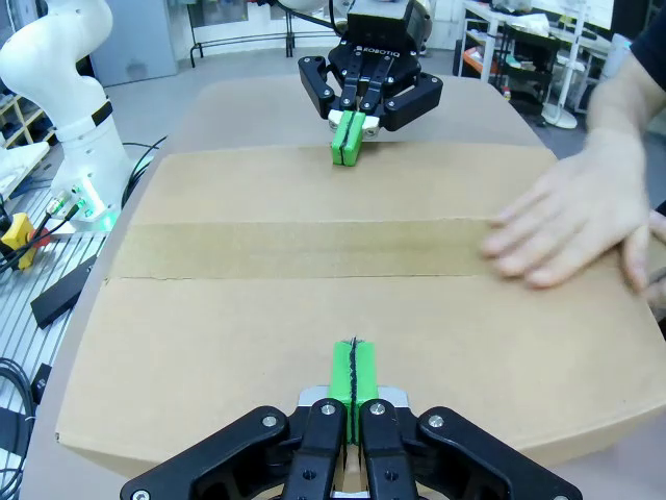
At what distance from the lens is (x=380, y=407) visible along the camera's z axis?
0.105 meters

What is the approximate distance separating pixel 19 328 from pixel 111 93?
3558 millimetres

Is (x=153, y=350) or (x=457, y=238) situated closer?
(x=153, y=350)

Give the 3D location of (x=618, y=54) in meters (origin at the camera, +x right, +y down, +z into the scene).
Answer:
(2.052, -1.478, 1.869)

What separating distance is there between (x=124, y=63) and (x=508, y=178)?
13.124 feet

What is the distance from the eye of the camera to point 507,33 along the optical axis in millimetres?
2054

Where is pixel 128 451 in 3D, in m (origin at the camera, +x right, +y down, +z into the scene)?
(-0.087, 0.081, 0.129)

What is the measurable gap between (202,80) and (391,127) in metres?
3.292

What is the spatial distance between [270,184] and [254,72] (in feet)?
10.615

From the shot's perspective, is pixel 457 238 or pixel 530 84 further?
pixel 530 84

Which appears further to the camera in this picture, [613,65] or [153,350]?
[613,65]

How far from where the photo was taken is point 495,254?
212 millimetres

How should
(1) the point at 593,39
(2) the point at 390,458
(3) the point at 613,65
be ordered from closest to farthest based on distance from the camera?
1. (2) the point at 390,458
2. (3) the point at 613,65
3. (1) the point at 593,39

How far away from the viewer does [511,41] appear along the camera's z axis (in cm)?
209.9

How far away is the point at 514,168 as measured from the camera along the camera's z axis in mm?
280

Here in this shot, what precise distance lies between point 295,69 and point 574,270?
3312 millimetres

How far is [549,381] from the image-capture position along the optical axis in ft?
0.482

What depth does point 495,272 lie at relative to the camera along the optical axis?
0.673 ft

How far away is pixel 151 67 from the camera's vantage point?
306.5 centimetres

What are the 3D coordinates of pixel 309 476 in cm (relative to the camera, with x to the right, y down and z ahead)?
(-0.6, 5.2, 8.0)

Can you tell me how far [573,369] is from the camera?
150mm

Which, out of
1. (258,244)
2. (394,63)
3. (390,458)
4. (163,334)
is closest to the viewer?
(390,458)
